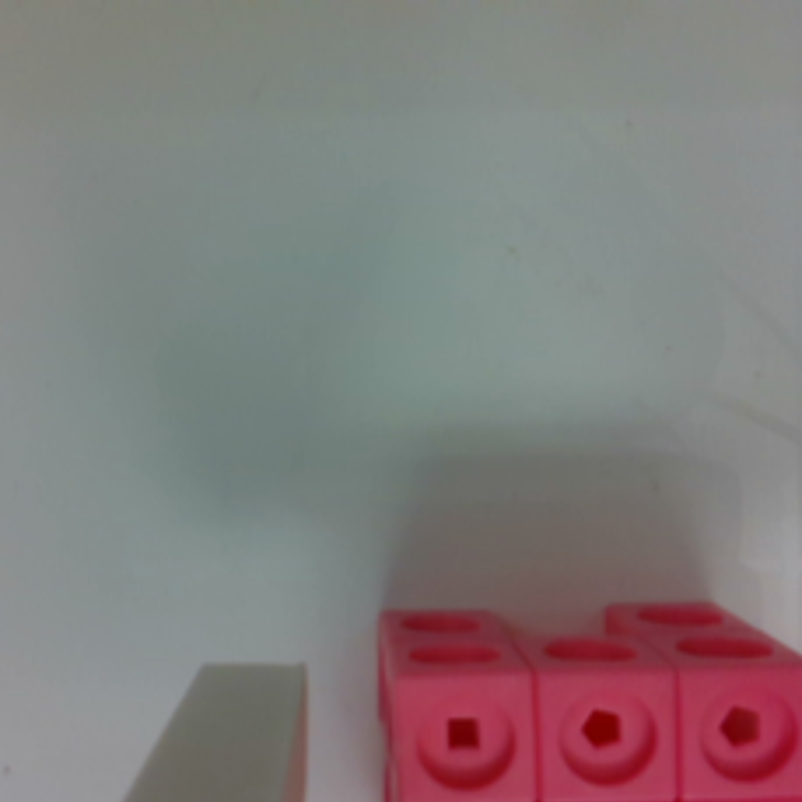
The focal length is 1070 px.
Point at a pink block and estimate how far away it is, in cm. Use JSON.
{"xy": [604, 688], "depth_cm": 15.3}
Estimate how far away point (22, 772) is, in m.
0.185
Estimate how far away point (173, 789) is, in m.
0.156
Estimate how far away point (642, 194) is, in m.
0.184
